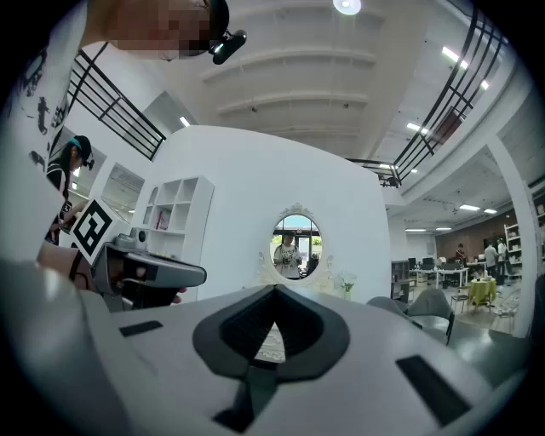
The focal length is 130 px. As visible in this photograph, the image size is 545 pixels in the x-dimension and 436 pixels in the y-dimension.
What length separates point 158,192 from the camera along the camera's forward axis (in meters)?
1.337

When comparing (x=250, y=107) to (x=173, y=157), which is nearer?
(x=173, y=157)

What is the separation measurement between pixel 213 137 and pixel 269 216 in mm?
1683

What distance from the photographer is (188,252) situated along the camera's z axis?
110.2 cm

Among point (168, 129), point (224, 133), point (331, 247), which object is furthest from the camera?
point (168, 129)

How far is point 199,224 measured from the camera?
1.256m

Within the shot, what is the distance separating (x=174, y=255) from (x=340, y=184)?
204.5 centimetres

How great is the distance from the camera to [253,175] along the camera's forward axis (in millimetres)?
1369

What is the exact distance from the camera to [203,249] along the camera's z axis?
4.089 ft

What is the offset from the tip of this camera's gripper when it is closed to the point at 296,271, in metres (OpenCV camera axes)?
(0.196, 0.385, 0.936)

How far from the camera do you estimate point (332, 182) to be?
47.40 inches

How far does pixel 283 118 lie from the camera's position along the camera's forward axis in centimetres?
407.6

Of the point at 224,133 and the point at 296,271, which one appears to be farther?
the point at 224,133

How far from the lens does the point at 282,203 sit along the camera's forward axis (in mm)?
1214

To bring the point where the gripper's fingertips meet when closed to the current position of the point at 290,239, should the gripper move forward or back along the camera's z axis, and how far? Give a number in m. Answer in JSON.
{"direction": "forward", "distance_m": 1.024}

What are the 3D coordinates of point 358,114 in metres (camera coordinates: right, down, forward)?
(2.946, -3.676, 3.262)

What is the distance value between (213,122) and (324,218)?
592.2cm

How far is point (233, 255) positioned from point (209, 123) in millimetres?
5710

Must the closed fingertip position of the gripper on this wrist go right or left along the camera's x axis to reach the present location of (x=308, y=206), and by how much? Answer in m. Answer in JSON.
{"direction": "right", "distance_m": 0.323}

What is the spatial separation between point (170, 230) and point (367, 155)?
651.8cm

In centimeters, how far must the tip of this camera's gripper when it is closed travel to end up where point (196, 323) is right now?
6.8

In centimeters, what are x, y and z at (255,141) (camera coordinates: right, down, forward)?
(-24.7, -103.4, 154.6)

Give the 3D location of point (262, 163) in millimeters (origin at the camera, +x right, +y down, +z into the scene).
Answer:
(-135, -650, 1401)

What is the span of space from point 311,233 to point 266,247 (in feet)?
1.345

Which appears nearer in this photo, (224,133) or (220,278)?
(220,278)

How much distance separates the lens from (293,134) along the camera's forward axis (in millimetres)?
4615

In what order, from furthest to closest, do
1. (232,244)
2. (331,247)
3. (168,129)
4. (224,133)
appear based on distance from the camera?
(168,129), (224,133), (232,244), (331,247)
